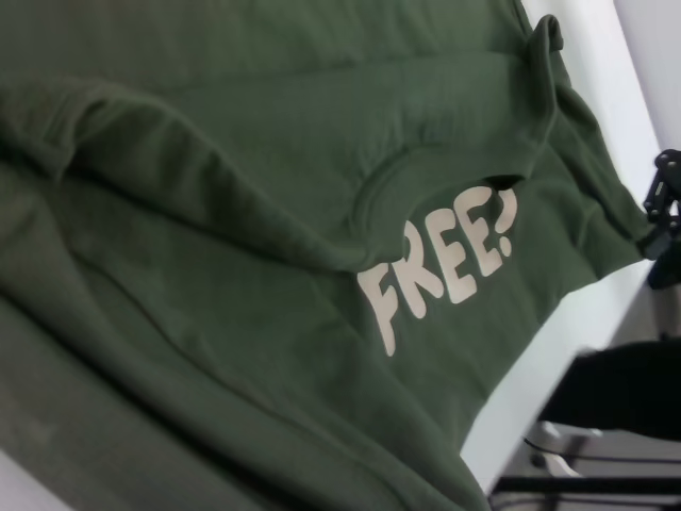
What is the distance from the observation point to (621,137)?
2.349 feet

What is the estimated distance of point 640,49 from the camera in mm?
803

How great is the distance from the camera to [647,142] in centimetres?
79.1

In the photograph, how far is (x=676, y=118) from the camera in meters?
0.811

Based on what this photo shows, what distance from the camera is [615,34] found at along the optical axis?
0.773 meters

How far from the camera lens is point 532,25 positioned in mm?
581

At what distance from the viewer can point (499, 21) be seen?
51.9 cm

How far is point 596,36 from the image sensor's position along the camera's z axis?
0.713 m

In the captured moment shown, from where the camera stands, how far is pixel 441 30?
0.443m
